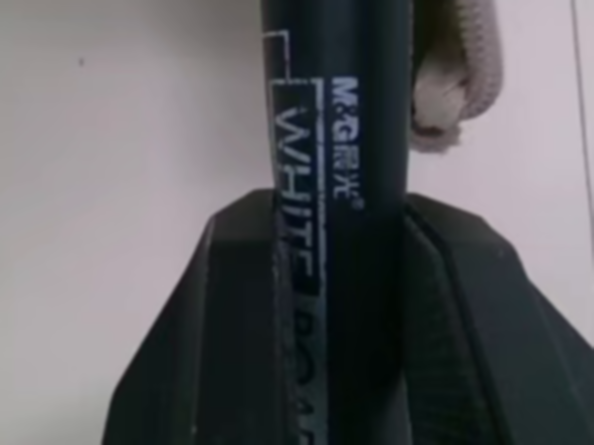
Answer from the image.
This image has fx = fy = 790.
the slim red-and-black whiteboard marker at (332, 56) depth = 8.4 cm
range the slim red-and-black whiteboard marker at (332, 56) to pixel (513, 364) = 3.7 cm
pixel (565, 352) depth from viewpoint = 6.9 cm
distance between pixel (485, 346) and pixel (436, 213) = 2.6 cm
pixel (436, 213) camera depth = 9.0 cm
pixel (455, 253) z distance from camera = 7.9 cm
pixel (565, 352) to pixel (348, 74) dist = 3.5 cm
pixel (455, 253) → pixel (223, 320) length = 2.5 cm
